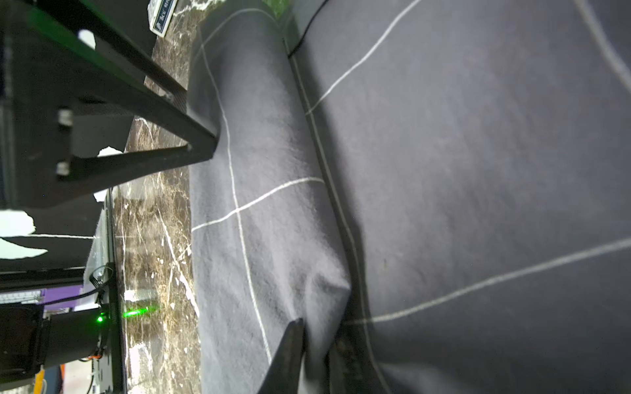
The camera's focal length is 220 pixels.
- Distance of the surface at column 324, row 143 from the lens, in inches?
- ~4.1 in.
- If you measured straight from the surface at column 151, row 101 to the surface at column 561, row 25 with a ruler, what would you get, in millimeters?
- ~130 mm.
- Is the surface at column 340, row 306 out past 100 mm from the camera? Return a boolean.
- False
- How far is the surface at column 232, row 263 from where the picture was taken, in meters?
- ~0.118 m.
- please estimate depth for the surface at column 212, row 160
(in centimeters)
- ~13.0 cm.
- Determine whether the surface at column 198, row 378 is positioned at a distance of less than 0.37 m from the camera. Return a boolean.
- True
